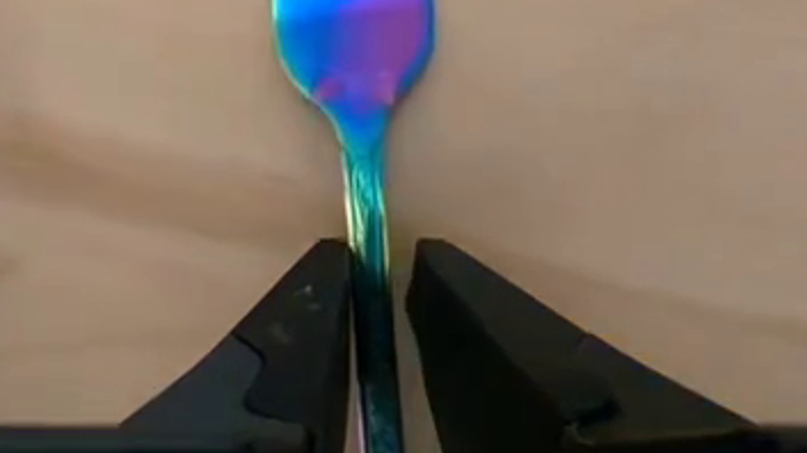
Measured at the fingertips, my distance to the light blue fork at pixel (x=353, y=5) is 40 millimeters.
